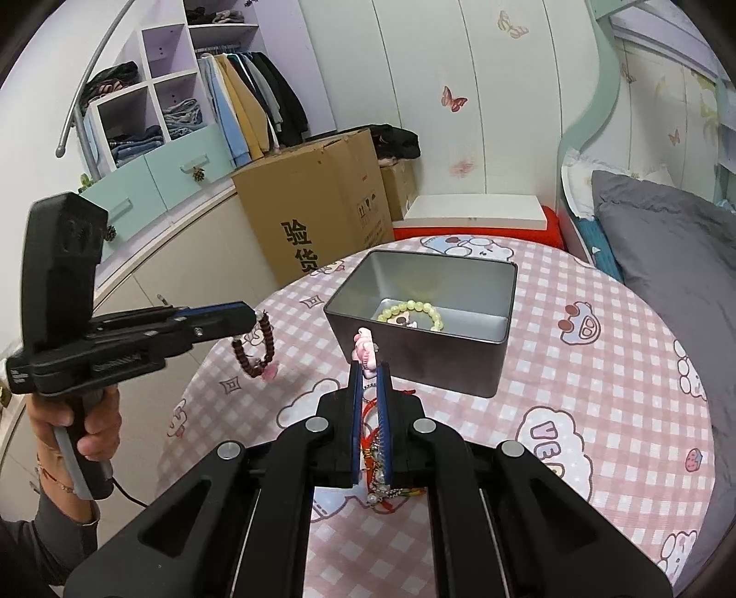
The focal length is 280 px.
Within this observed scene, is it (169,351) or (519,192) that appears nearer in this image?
(169,351)

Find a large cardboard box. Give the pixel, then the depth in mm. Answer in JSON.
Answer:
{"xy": [322, 206], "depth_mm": 844}

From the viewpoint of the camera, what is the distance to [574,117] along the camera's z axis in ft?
2.67

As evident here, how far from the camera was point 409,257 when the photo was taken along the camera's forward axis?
265mm

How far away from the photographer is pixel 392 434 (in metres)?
0.08

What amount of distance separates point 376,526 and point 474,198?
1.37 meters

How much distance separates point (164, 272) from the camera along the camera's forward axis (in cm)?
73.2

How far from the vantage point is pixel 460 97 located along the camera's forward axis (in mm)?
1000

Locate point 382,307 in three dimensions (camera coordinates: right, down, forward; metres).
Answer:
(0.017, 0.008, 0.311)

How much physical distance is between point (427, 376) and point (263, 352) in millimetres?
182

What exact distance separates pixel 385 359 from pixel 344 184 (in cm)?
69.7

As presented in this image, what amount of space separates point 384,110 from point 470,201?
2.010ft

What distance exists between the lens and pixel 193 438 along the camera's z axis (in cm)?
22.2

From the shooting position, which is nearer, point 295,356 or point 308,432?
point 308,432

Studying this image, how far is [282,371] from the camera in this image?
0.27 meters

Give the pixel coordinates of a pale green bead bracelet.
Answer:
[414,313]

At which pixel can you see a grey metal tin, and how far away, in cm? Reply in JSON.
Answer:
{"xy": [451, 363], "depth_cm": 19.3}

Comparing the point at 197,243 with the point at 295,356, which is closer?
the point at 295,356

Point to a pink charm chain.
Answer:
[365, 352]

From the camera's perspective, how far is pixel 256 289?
1.11 m

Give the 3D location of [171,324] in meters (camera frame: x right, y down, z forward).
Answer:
(-0.097, 0.012, 0.117)
